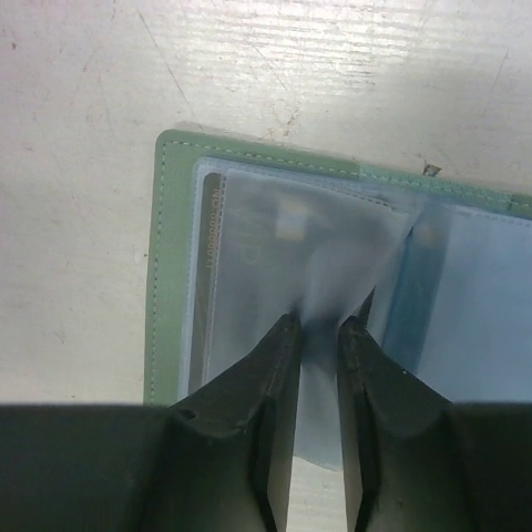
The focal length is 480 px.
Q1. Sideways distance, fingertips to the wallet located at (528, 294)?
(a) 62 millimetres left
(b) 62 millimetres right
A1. (b)

